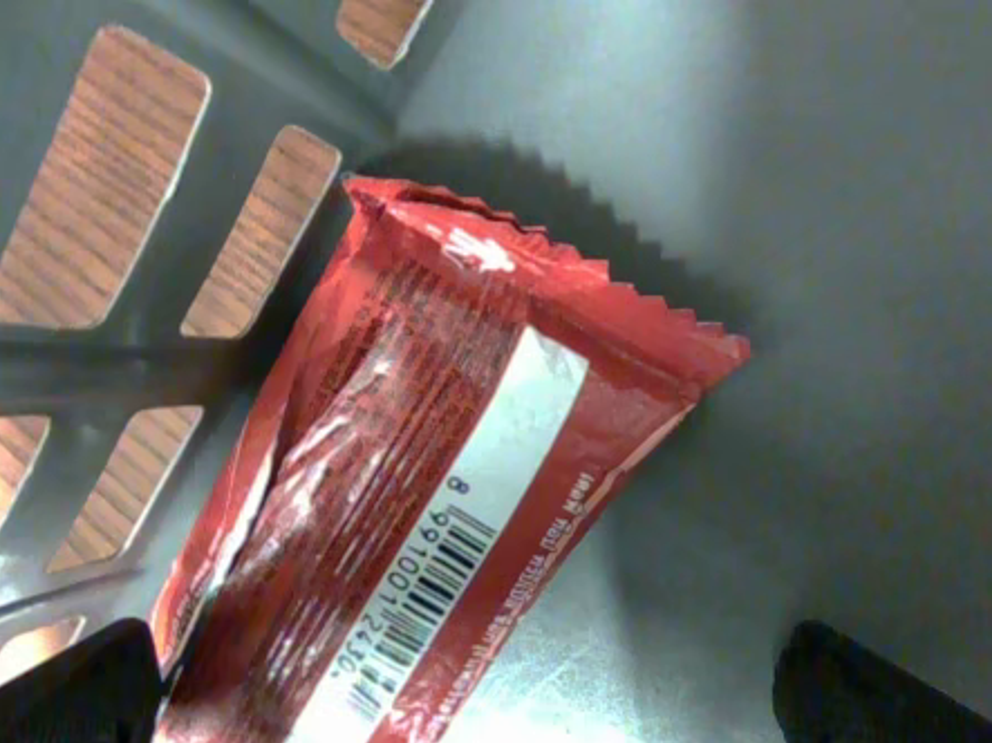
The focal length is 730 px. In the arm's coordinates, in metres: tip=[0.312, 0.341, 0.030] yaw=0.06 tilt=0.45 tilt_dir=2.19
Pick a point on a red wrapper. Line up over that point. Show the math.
Red wrapper: at (487, 379)
Going straight down, the gripper lands at: (463, 661)
Gap right in the picture ≈ 0.003 m
Gap up in the picture ≈ 0.037 m
Picture right, in the arm's axes = (cos(yaw), sin(yaw)) = (cos(0.06), sin(0.06)) = (0.998, 0.060)
Picture up, in the arm's axes = (-sin(yaw), cos(yaw)) = (-0.060, 0.998)
Move = gap right · picture right + gap up · picture up = 0.003 · (0.998, 0.060) + 0.037 · (-0.060, 0.998) = (0.001, 0.037) m
Target = tip + move = (0.312, 0.341) + (0.001, 0.037) = (0.313, 0.378) m
Length of the move = √(0.001² + 0.037²) = 0.037 m
Lined up already (within 0.02 m)? 0.037 ≥ 0.02, so no
